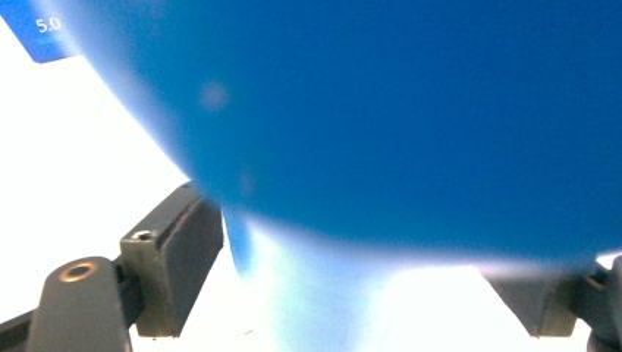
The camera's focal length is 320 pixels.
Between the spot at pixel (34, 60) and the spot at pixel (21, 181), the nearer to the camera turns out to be the spot at pixel (21, 181).
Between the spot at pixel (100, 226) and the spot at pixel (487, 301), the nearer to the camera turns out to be the spot at pixel (487, 301).
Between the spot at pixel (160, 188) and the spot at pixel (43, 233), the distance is 64 millimeters.
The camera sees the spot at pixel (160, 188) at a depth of 194 millimeters.
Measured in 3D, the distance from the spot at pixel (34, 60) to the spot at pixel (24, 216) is 183 millimeters.
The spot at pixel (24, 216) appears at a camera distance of 182 millimeters.
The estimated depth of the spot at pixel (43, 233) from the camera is 174 millimeters.
